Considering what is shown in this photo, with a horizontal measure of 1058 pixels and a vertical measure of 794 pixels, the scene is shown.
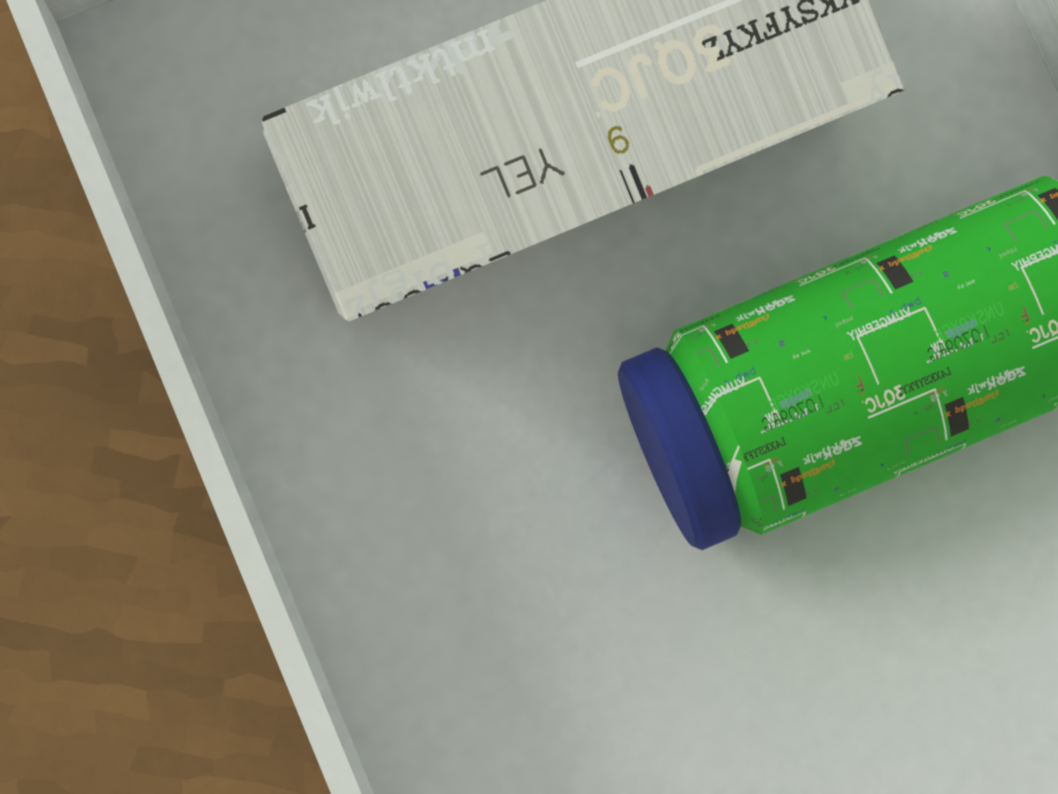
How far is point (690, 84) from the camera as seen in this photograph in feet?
2.403

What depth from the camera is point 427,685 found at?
79.6 centimetres

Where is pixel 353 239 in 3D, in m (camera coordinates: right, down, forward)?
(-0.049, -0.044, 0.726)

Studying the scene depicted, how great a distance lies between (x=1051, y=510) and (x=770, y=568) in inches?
3.52

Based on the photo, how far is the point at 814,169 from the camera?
824 millimetres

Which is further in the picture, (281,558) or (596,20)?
(281,558)

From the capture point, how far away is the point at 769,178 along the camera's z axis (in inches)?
32.40

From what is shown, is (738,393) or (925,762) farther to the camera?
(925,762)

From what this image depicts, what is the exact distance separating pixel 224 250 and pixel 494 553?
128 millimetres

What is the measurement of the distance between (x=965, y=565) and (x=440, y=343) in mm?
177

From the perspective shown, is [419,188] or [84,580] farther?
[84,580]

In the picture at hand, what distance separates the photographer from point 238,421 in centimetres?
81.0

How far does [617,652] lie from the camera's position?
0.798 metres

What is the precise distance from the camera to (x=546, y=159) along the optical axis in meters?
0.730

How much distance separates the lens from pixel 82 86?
32.42 inches

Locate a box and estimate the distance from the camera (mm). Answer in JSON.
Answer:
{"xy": [555, 127], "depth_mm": 730}

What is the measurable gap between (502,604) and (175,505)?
0.106m

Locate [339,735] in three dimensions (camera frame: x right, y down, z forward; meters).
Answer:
(-0.053, 0.095, 0.731)
